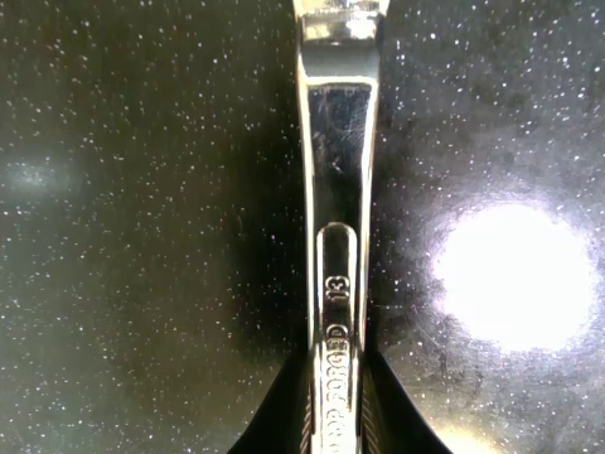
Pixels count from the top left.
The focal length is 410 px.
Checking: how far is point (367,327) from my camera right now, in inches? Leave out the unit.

4

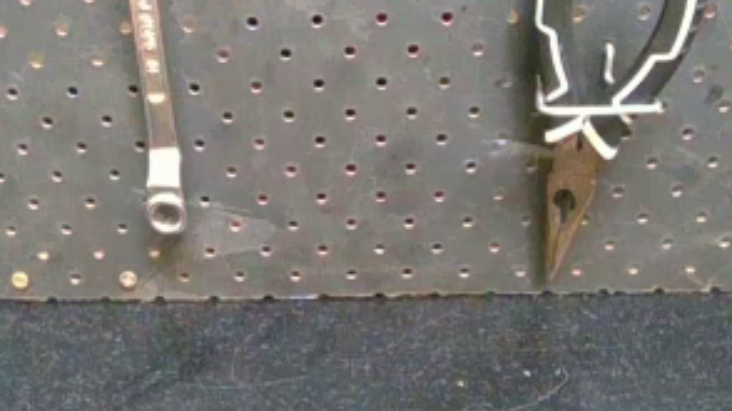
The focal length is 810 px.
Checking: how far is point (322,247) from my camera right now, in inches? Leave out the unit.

14

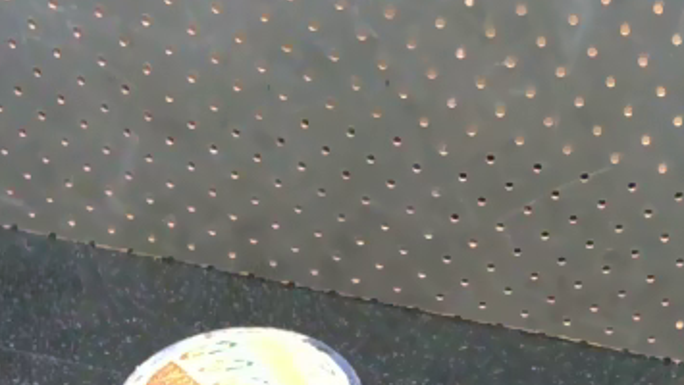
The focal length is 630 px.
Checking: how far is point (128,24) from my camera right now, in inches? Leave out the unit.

14

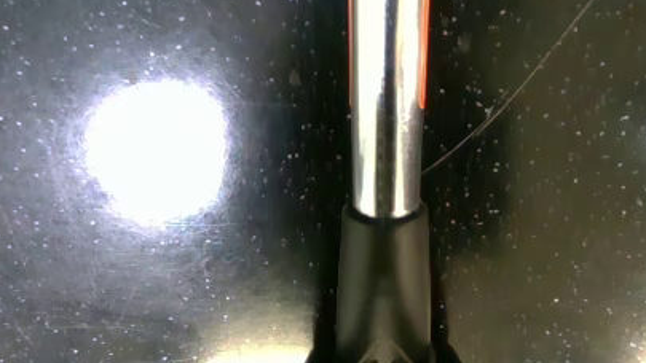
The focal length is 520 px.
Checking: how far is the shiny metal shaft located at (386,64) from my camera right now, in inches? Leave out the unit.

3

